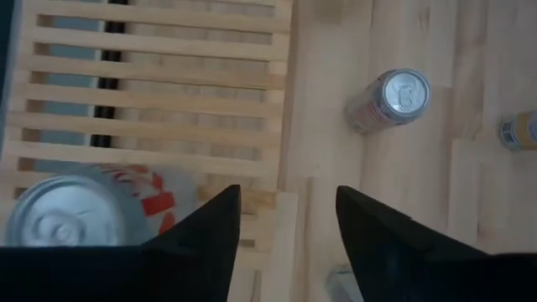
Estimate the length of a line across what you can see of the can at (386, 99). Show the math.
True span: about 5.9 cm
Edge pixels: (373, 82), (404, 123)
Apparent span = sqrt((404 - 373)^2 + (123 - 82)^2) = 51 px
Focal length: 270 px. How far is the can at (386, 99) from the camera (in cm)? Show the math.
Depth = focal length * true span / apparent span = 270 * 5.9 / 51 = 31.2 cm
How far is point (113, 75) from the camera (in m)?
0.249
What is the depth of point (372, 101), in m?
0.317
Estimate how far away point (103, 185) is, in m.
0.130
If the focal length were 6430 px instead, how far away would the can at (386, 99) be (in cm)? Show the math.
Depth = focal length * true span / apparent span = 6430 * 5.9 / 51 = 743.9 cm
